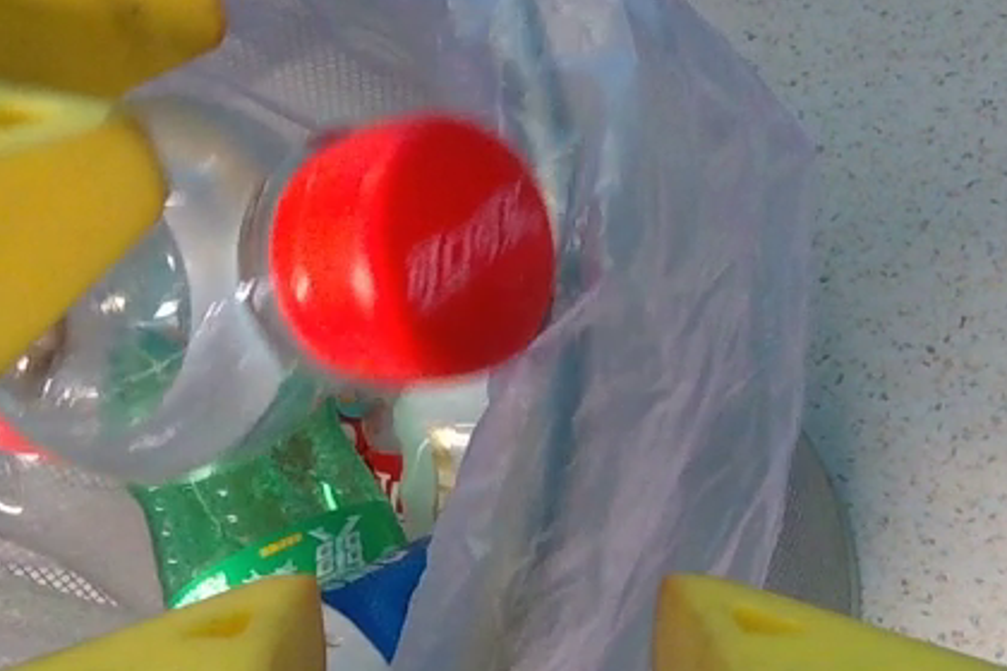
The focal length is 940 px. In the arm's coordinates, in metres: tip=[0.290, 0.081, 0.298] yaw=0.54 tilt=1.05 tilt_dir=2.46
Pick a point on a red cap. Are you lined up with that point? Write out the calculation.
Red cap: pixel (413, 240)
Where the gripper would land if lowered vertically: (554, 637)
Offset right in the image ≈ 0.001 m
Offset up in the image ≈ 0.035 m
Image right, in the arm's axes = (cos(yaw), sin(yaw)) = (cos(0.54), sin(0.54)) = (0.858, 0.514)
Image up, in the arm's axes = (-sin(yaw), cos(yaw)) = (-0.514, 0.858)
Move = offset right × image right + offset up × image up = 0.001 × (0.858, 0.514) + 0.035 × (-0.514, 0.858) = (-0.017, 0.031) m
New position = tip + move = (0.290, 0.081) + (-0.017, 0.031) = (0.273, 0.112) m
Distance to move = √((-0.017)² + 0.031²) = 0.035 m
Lined up (within 0.02 m)? 0.035 ≥ 0.02, so no
